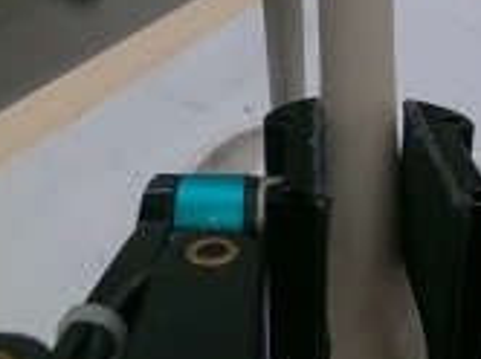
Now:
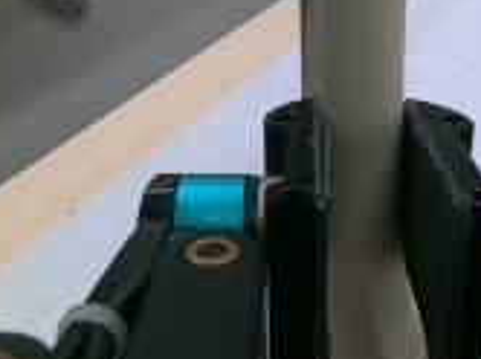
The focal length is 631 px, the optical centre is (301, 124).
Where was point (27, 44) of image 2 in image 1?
[43, 26]
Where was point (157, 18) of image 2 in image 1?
[168, 1]
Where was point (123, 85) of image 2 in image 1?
hidden
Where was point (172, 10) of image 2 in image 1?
out of view
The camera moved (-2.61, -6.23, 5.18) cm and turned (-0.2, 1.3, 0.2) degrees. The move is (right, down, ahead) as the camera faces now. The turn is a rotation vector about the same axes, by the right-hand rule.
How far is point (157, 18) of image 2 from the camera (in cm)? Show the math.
In image 1: (168, 1)
Lens distortion: small
Corrected for the turn = (168, 1) rotated by (0.2, -1.3, -0.2) degrees = (152, -1)
Shift in y = -1 - 18 = -19 px
Pixels from centre = -1 - 124 = -125 px
Depth = (focal length × move down - pixels from centre × move ahead) / shift = (631 × (-6.23) - (-125) × 5.18) / (-19) = (-3931.13 - (-647.5)) / (-19) = -3283.63 / (-19) = 172.8 cm
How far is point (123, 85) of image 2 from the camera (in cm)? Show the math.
In image 1: hidden, so can't triangulate
Estimated depth ≈ 151.0 cm
